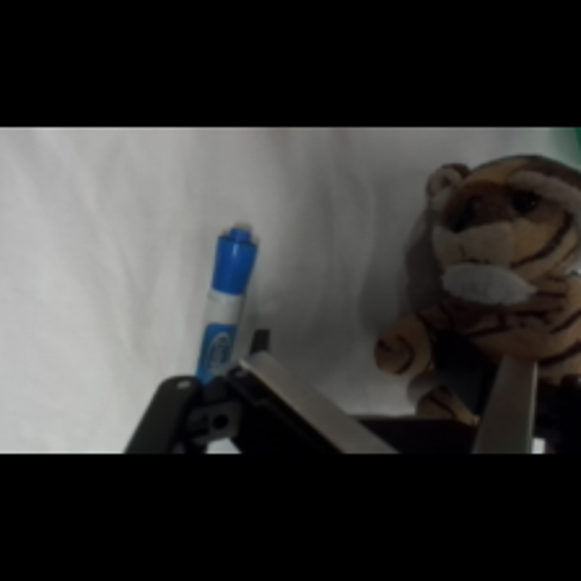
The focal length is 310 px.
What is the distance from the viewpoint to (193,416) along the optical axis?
9.7cm

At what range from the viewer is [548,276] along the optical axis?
109 mm

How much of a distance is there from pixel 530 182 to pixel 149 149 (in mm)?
150

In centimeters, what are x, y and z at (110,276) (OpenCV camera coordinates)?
(-8.8, -0.9, 15.2)

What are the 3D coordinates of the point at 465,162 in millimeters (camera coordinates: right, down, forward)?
(85, -65, 152)

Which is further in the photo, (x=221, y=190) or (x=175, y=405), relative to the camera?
(x=221, y=190)

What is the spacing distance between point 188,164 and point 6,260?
9.6 cm

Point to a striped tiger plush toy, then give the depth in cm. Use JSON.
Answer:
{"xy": [499, 291], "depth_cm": 11.6}

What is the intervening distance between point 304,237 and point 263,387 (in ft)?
0.273

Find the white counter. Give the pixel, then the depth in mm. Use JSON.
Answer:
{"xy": [105, 260], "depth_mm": 149}

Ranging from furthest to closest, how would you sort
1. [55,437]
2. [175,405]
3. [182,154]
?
[55,437], [182,154], [175,405]

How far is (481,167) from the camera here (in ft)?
0.391

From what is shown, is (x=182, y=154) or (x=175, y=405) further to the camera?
(x=182, y=154)

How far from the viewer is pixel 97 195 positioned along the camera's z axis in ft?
0.465

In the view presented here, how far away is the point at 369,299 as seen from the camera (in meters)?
0.166

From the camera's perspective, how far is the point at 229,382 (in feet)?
0.337

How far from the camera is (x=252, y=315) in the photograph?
0.163 m

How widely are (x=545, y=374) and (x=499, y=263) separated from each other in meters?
0.044

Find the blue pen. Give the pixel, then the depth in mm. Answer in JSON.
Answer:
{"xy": [229, 302], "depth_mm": 147}

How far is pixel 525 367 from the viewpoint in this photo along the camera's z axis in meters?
0.103
